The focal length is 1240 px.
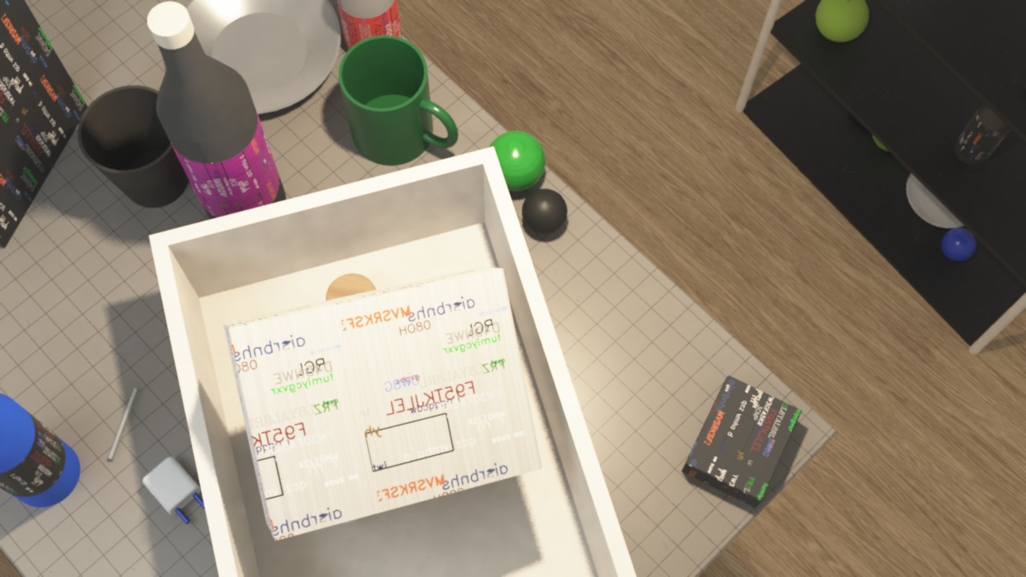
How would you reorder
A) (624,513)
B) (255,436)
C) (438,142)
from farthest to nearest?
(438,142)
(624,513)
(255,436)

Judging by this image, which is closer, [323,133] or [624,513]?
[624,513]

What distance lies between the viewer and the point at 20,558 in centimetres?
105.4

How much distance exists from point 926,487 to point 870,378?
19.9 centimetres

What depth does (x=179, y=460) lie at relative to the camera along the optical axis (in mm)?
1088

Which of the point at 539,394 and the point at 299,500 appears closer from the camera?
the point at 299,500

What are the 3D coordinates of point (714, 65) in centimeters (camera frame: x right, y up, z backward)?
(37.8, 41.8, -232.8)

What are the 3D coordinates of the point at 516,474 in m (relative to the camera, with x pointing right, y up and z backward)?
(0.003, -0.145, -0.969)

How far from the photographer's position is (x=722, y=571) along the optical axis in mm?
1967

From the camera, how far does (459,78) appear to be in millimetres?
2313

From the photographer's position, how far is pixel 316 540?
105.9 cm

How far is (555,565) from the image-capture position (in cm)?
105.3

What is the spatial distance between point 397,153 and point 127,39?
314 millimetres

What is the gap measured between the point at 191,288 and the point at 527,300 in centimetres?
31.1

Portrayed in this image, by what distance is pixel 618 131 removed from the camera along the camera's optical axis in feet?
7.454

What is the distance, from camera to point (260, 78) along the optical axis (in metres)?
1.233

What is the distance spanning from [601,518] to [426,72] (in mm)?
434

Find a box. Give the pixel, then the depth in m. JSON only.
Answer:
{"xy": [382, 399], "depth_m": 0.936}

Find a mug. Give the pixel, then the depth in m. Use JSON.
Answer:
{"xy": [388, 85], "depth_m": 1.211}
